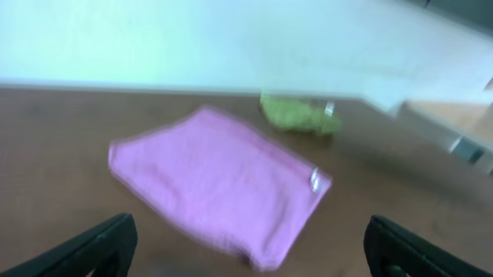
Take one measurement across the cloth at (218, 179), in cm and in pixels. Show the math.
True size ≈ 31.0 cm
Edges: (144, 133), (299, 230)
Apparent size = sqrt((299 - 144)^2 + (230 - 133)^2) = 183 px
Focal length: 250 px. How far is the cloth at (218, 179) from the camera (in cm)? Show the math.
Distance from the camera = focal length * true size / apparent size = 250 * 31.0 / 183 = 42.3 cm
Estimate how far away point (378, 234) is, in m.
0.086
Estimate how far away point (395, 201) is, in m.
0.488
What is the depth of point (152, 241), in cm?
28.8
